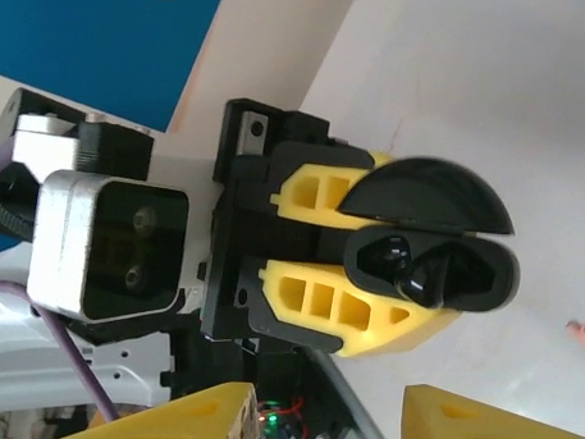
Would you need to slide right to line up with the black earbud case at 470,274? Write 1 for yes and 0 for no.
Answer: 1
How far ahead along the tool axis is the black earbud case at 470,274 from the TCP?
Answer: Looks like 0.046 metres.
